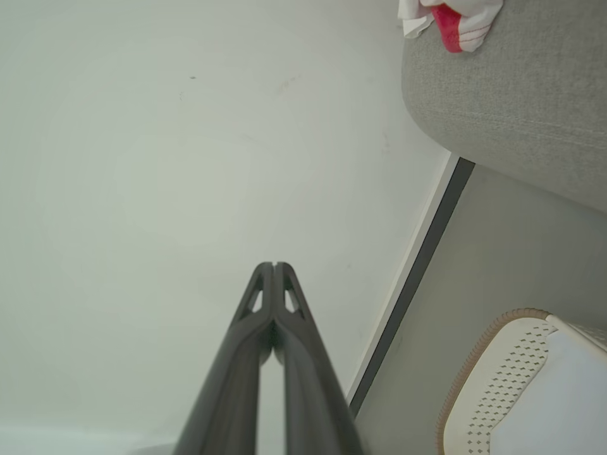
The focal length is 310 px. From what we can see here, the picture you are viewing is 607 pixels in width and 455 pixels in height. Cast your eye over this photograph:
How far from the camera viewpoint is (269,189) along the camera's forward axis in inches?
25.29

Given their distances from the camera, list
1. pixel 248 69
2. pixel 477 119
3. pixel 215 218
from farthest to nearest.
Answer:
1. pixel 215 218
2. pixel 248 69
3. pixel 477 119

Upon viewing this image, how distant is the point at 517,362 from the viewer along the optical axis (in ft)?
1.294

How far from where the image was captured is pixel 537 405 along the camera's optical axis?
1.366ft

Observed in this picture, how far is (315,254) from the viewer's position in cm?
71.7

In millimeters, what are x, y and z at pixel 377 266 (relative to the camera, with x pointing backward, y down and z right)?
(-754, 94, 175)

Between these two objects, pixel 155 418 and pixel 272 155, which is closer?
pixel 272 155

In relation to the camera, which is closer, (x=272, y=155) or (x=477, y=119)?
(x=477, y=119)

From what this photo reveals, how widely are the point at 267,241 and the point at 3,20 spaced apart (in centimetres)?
59.8

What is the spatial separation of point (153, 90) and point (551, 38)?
0.559 m

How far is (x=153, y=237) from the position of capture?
64.2 cm

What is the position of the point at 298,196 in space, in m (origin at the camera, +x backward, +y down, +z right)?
(-0.657, -0.066, -0.014)

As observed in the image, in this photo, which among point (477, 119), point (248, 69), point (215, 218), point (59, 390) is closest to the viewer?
point (477, 119)

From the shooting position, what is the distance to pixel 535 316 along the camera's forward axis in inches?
14.31

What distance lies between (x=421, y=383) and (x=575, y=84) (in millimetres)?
741

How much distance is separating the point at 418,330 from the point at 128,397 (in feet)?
2.711

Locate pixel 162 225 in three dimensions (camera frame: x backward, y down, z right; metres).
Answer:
(-0.635, -0.004, -0.301)

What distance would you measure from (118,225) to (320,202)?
1.416 feet

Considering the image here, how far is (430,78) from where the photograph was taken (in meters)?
0.310

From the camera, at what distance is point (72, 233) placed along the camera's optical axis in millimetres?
609

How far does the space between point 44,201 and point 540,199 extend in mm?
923

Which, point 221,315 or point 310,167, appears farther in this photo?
point 221,315

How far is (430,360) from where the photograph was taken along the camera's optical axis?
72.7cm
